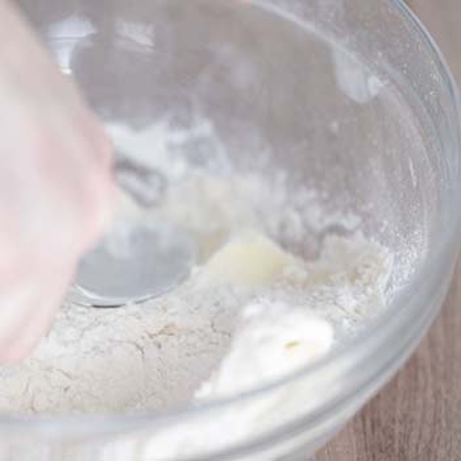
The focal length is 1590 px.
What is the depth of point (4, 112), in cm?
33.0
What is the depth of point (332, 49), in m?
0.482
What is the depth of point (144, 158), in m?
0.525
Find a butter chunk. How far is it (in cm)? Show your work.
Position in the image: (245, 262)
Edge pixels: (198, 275), (293, 256)
Apparent size = sqrt((293 - 198)^2 + (275 - 256)^2) = 97 px
True size: about 2.9 cm
Depth = focal length * true size / apparent size = 1590 * 2.9 / 97 = 47.5 cm
